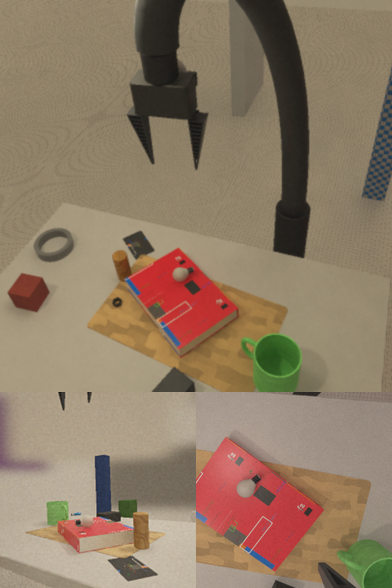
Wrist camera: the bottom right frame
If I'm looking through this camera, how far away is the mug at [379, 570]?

52.8 cm

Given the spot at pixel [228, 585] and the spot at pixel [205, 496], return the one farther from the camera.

The spot at pixel [228, 585]

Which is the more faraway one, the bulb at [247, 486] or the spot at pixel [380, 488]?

The spot at pixel [380, 488]

